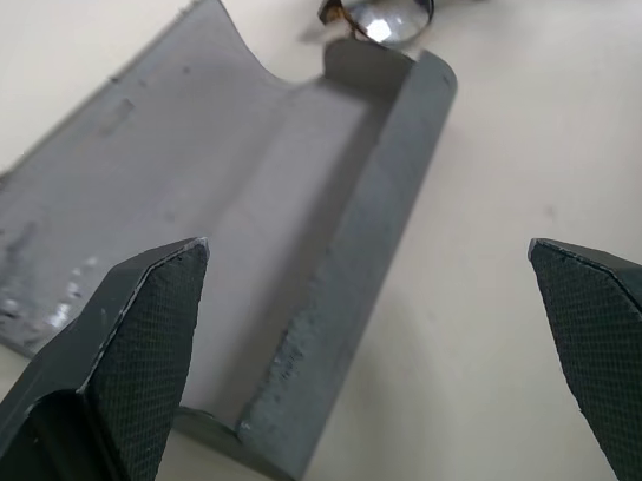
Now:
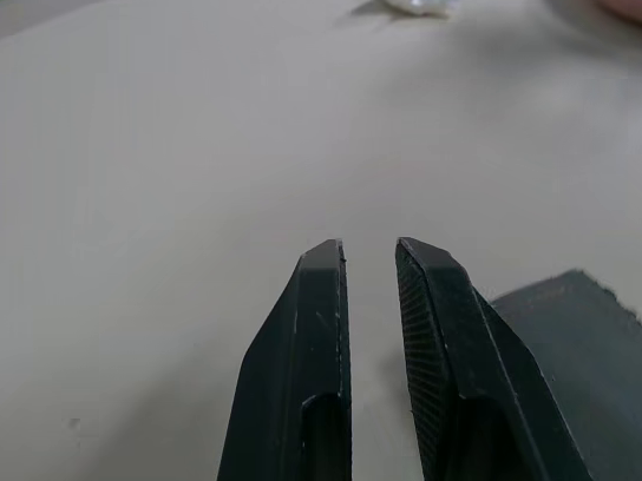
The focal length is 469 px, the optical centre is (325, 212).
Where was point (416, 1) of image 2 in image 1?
out of view
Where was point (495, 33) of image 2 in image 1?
out of view
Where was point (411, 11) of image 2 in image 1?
out of view
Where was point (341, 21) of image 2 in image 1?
out of view
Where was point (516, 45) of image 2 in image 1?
out of view
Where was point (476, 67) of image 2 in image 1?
out of view
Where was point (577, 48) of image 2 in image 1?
out of view
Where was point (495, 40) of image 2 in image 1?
out of view
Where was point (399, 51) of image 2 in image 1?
out of view
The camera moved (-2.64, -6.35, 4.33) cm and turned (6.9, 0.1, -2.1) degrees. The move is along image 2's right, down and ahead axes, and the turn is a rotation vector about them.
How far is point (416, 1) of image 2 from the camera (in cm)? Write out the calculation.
Same point in image 1: out of view, so can't triangulate
Estimated depth ≈ 34.0 cm
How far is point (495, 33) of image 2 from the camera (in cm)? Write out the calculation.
Same point in image 1: out of view, so can't triangulate
Estimated depth ≈ 31.1 cm
